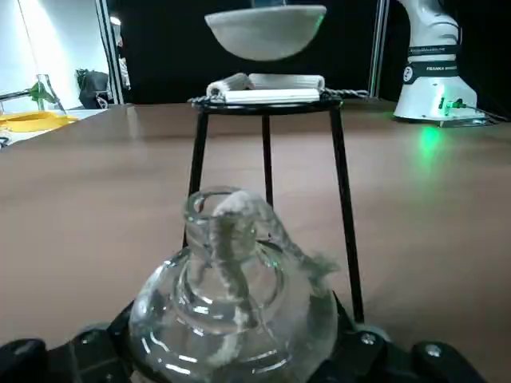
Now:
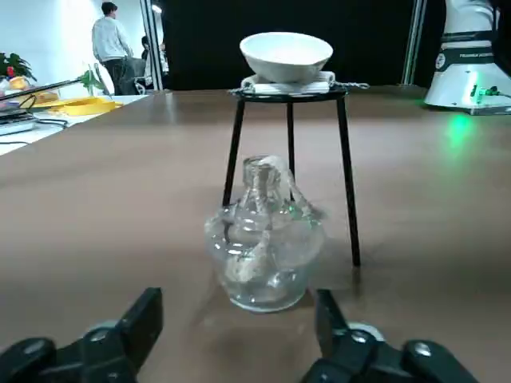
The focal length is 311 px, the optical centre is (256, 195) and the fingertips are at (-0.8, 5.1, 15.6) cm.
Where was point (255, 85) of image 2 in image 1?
[226, 93]
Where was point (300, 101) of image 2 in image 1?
[279, 113]
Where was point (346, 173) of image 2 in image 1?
[343, 205]
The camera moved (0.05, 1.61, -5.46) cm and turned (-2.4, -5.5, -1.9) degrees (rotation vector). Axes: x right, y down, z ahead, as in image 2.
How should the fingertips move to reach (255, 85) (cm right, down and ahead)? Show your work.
In image 1: (226, 93)
Lens distortion: small
Without the rotation = (226, 93) rotated by (2.4, 5.5, 1.9) degrees = (259, 78)
Shift in y = 78 − 85 = -7 px, too small to triangulate
Depth by eye ≈ 21.1 cm
Right of the camera = (x − centre x) × depth / focal length = (255 − 256) × 21.1 / 311 = -0.1 cm
Down from the camera = (y − centre y) × depth / focal length = (85 − 195) × 21.1 / 311 = -7.5 cm
From the fingertips = (right, down, depth) − fingertips = (-0.1, -7.5, 21.1) − (-0.8, 5.1, 15.6) = (0.7, -12.6, 5.5) cm
Would the fingertips close on that exact spot? no
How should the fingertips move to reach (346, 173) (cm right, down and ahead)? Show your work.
In image 1: (343, 205)
Lens distortion: small
Without the rotation = (343, 205) rotated by (2.4, 5.5, 1.9) degrees = (376, 196)
Shift in x = 376 − 346 = 30 px
Pixels from centre = 376 − 256 = 120 px
Depth = (focal length × move right − pixels from centre × move ahead) / shift = (311 × 0.05 − 120 × (-5.46)) / 30 = (15.55 − (-655.2)) / 30 = 670.75 / 30 = 22.4 cm
Right of the camera = (x − centre x) × depth / focal length = (346 − 256) × 22.4 / 311 = 6.5 cm
Down from the camera = (y − centre y) × depth / focal length = (173 − 195) × 22.4 / 311 = -1.6 cm
From the fingertips = (right, down, depth) − fingertips = (6.5, -1.6, 22.4) − (-0.8, 5.1, 15.6) = (7.3, -6.7, 6.8) cm
Would the fingertips close on that exact spot? no
